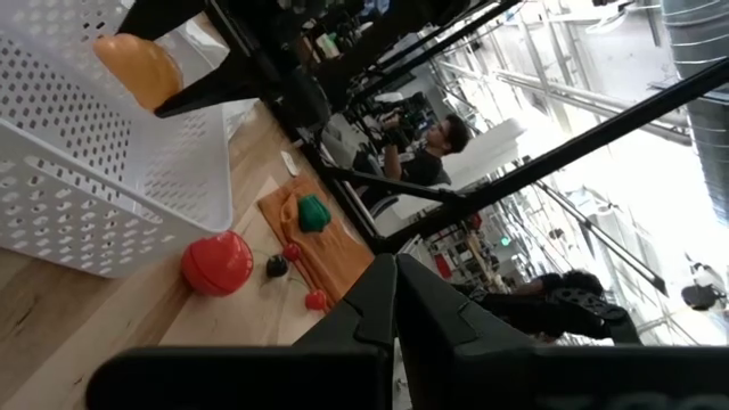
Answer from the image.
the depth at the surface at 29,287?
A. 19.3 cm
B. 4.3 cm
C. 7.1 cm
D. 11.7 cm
A. 19.3 cm
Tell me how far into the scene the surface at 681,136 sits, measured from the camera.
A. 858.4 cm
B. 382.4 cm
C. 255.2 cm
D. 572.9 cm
C. 255.2 cm
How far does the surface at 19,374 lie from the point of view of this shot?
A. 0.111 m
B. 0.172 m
B. 0.172 m
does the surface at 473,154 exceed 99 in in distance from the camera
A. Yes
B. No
A. Yes
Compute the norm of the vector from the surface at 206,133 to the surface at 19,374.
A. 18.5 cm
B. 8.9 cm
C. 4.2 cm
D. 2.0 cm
A. 18.5 cm
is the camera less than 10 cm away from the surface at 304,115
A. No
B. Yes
A. No
